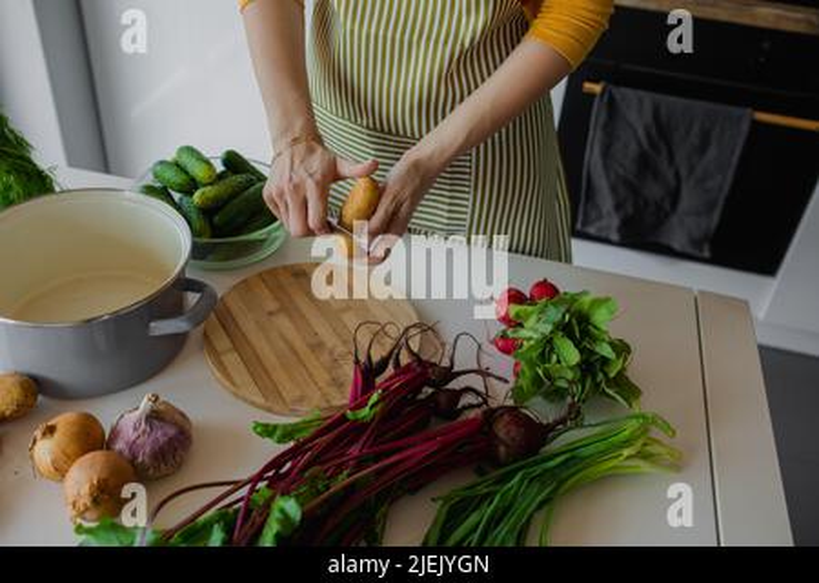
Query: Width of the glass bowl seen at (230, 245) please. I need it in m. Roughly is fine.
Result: About 0.21 metres.
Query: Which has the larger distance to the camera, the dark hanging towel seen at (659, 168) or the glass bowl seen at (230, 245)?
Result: That would be the dark hanging towel.
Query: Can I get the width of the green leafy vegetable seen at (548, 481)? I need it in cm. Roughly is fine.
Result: About 10 centimetres, judging by the image.
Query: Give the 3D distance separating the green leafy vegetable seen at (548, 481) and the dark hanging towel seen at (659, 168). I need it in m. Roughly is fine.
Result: Looks like 1.33 metres.
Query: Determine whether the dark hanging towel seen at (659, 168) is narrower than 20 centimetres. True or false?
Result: false
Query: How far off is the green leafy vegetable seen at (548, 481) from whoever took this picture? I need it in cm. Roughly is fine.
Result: Estimated at 136 centimetres.
